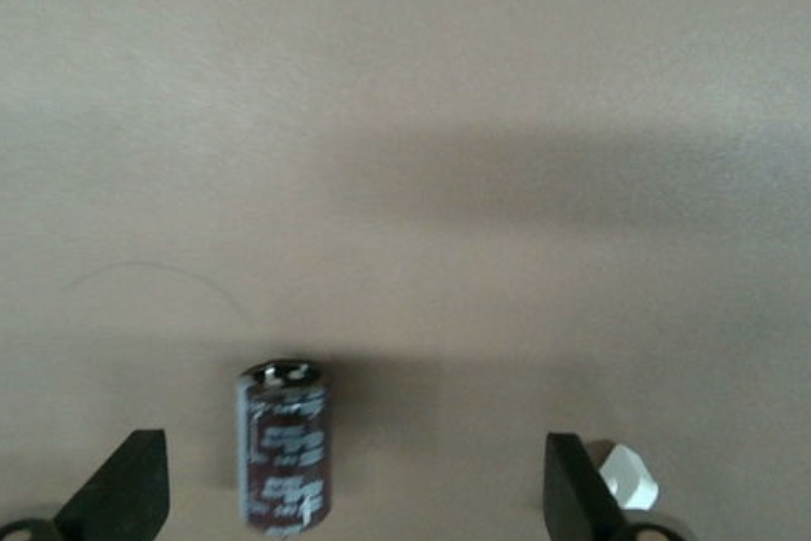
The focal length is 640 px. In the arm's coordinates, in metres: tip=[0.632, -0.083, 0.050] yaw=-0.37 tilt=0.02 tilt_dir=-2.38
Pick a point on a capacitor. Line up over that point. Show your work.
Capacitor: pixel (282, 392)
Where the gripper would land: (367, 390)
Error right in the picture ≈ -0.025 m
Error up in the picture ≈ 0.009 m
Picture right, in the arm's axes = (cos(yaw), sin(yaw)) = (cos(-0.37), sin(-0.37)) = (0.932, -0.362)
Picture up, in the arm's axes = (-sin(yaw), cos(yaw)) = (0.362, 0.932)
Move = error right × picture right + error up × picture up = -0.025 × (0.932, -0.362) + 0.009 × (0.362, 0.932) = (-0.020, 0.017) m
Goal = tip + move = (0.632, -0.083) + (-0.020, 0.017) = (0.612, -0.066) m
Length of the move = √((-0.020)² + 0.017²) = 0.026 m
Lined up already (within 0.02 m)? 0.026 ≥ 0.02, so no
